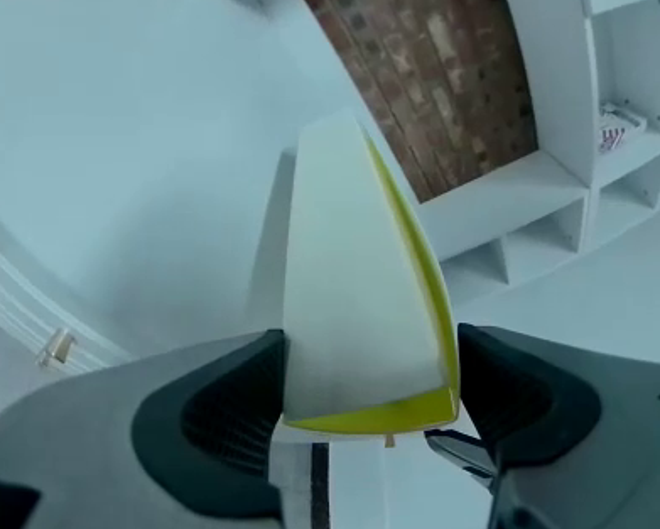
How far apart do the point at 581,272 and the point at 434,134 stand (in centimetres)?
73.0

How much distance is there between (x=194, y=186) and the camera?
0.658 ft

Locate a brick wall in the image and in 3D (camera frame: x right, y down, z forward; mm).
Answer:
(441, 44), at (264, -525, 439)

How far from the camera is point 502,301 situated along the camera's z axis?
0.741 metres

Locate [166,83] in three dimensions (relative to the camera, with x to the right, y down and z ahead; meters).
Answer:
(-0.153, -0.150, 0.175)

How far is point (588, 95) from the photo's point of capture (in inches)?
10.20

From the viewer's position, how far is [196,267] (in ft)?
0.642

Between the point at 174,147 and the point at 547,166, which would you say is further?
the point at 547,166

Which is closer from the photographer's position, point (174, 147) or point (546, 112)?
point (174, 147)

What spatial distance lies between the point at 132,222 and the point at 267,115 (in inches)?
9.54

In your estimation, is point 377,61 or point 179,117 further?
point 377,61

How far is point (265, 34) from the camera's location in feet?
1.150

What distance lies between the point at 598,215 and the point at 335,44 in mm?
965

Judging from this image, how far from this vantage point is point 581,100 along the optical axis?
11.19 inches

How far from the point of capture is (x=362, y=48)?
0.473 meters

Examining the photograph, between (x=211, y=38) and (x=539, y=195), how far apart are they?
2.402 ft

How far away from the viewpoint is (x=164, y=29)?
0.168 m

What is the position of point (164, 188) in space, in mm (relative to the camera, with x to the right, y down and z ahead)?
(-127, -52, 174)
